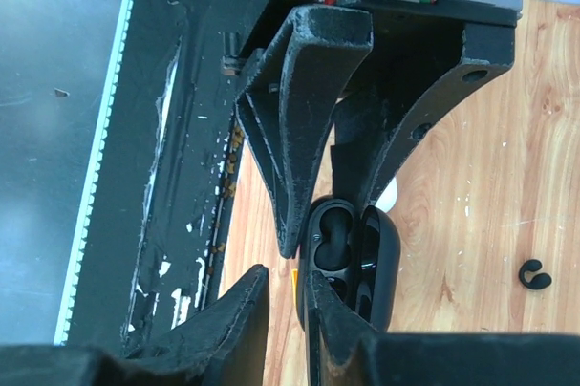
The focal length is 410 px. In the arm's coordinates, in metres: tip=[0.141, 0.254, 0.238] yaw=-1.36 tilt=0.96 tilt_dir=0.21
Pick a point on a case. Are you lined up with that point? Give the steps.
Case: at (350, 252)
Where the gripper would land if lowered straight down: (299, 266)
Error right in the picture ~ 0.026 m
Error up in the picture ~ 0.009 m
Picture right, in the arm's axes = (cos(yaw), sin(yaw)) = (cos(-1.36), sin(-1.36)) = (0.209, -0.978)
Picture up, in the arm's axes = (-sin(yaw), cos(yaw)) = (0.978, 0.209)
Move = error right * picture right + error up * picture up = 0.026 * (0.209, -0.978) + 0.009 * (0.978, 0.209) = (0.014, -0.024) m
Target = tip + move = (0.141, 0.254) + (0.014, -0.024) = (0.155, 0.230) m
Distance to move = sqrt(0.014**2 + (-0.024)**2) = 0.028 m
Lined up (within 0.02 m)? 0.028 >= 0.02, so no
